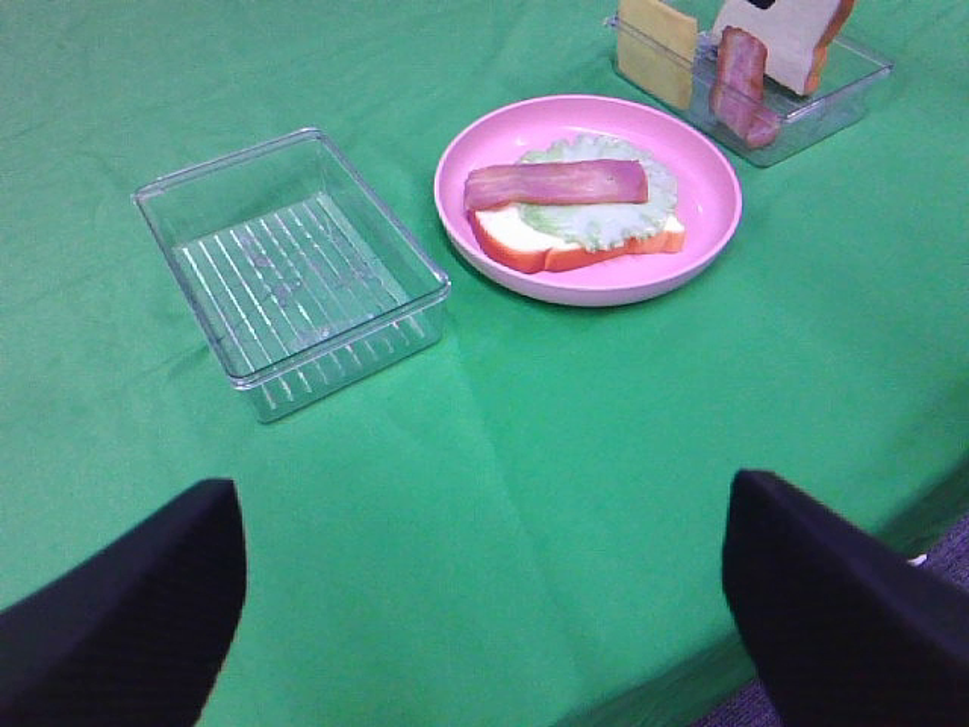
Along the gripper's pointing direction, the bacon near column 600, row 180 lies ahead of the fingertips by 415 mm.
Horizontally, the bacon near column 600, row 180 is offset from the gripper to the right.
